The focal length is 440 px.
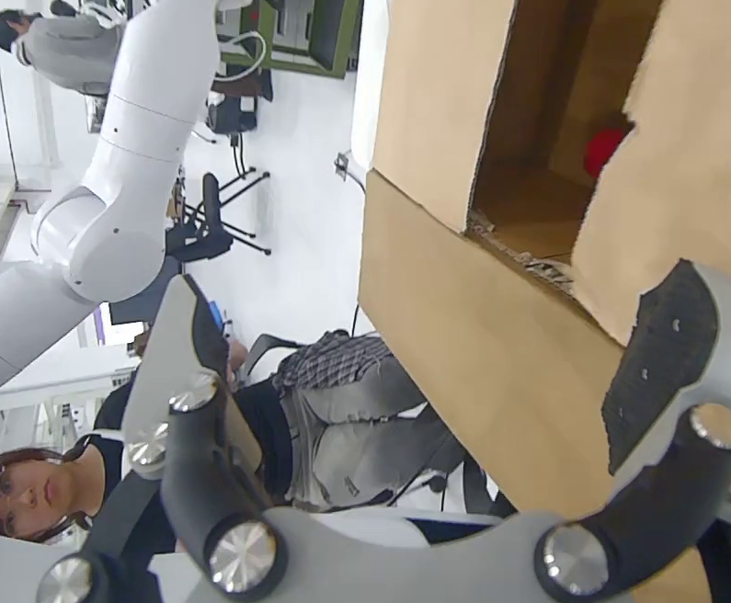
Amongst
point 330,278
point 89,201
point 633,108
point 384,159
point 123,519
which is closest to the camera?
point 123,519

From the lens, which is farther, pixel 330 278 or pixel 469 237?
pixel 330 278

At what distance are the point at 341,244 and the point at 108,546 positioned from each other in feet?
6.703

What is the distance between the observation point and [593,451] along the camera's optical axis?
17.1 cm

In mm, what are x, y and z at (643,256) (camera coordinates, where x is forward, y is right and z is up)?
(134, 91, 14)

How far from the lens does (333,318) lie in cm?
228.1

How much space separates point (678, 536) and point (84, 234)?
0.518 meters

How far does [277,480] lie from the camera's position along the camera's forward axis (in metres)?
1.065

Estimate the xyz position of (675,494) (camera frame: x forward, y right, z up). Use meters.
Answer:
(0.061, 0.045, -0.029)

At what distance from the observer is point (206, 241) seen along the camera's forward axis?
3086mm

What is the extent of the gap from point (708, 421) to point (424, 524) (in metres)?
0.538

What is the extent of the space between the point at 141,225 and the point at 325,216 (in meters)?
1.780

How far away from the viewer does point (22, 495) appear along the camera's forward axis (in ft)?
2.758

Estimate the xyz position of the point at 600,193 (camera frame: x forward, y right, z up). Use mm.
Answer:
(144, 82, 38)

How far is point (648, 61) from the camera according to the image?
0.117m

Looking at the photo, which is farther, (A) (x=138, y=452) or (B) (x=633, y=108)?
(B) (x=633, y=108)

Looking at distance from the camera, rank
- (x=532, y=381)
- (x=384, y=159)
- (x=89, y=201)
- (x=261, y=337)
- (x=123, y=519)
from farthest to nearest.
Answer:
(x=261, y=337), (x=89, y=201), (x=384, y=159), (x=532, y=381), (x=123, y=519)

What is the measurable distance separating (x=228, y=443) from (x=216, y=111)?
316.9 centimetres

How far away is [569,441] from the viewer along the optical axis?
18.2 centimetres

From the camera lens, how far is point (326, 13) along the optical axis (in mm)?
1501

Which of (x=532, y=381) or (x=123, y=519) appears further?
(x=532, y=381)

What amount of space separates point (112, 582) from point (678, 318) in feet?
0.353

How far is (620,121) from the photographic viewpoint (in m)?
0.285
